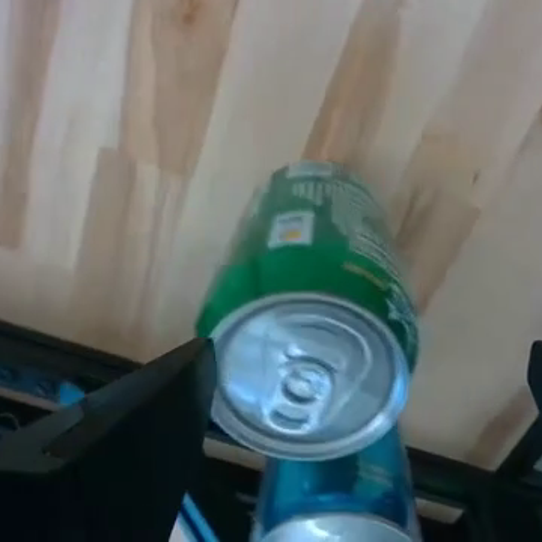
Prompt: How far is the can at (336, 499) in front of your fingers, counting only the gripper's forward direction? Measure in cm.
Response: 1.2 centimeters in the pointing direction.

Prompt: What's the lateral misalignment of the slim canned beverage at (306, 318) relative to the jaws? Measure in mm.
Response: From here, 16 millimeters to the left.

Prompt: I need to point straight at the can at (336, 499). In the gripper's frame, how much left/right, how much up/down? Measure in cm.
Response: It's 0.8 centimeters to the left and 5.1 centimeters down in the gripper's frame.

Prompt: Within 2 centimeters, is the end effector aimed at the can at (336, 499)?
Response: No.

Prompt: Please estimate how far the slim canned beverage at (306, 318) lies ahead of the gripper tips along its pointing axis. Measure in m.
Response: 0.008 meters more.

